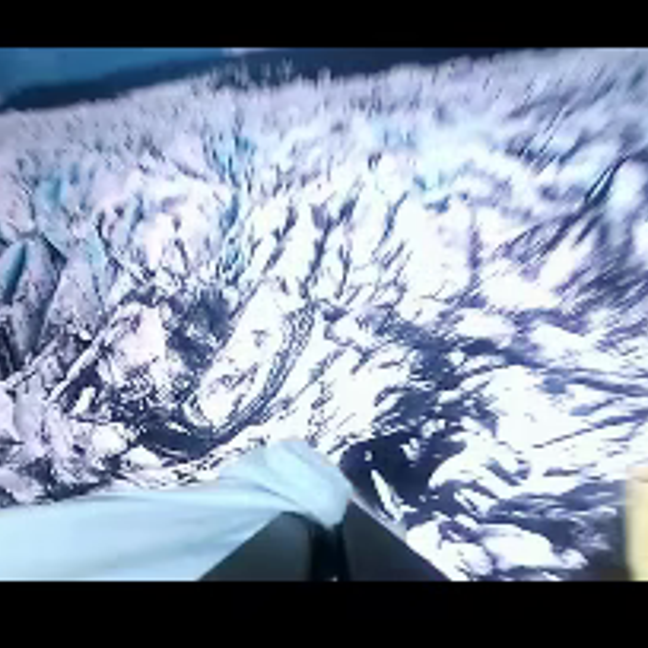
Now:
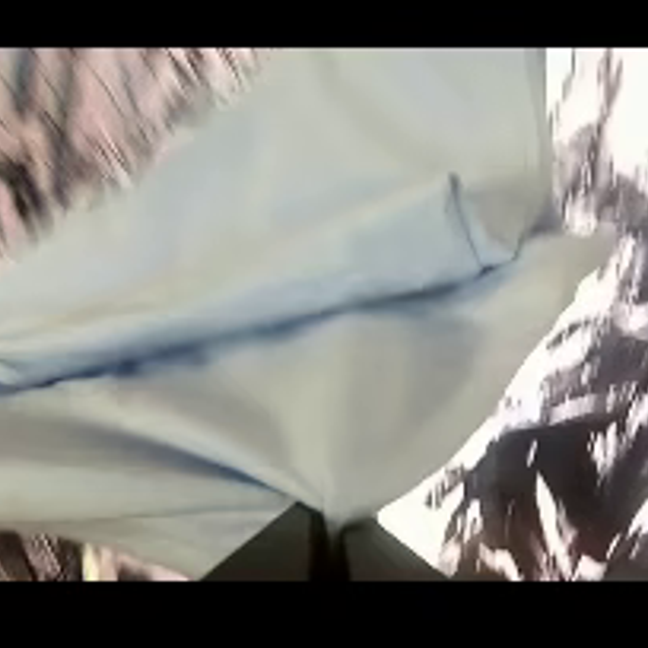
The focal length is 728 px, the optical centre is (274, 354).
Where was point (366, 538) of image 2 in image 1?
on the gripper
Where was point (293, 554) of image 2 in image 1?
on the gripper
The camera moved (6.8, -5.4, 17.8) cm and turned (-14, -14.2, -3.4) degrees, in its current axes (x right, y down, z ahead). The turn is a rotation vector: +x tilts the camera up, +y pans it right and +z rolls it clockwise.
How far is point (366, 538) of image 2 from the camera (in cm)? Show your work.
Match in image 1: it moves with the camera, so can't triangulate
Depth by eye ≈ 13.4 cm
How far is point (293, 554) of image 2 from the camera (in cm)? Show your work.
Match in image 1: it moves with the camera, so can't triangulate
Depth by eye ≈ 12.6 cm
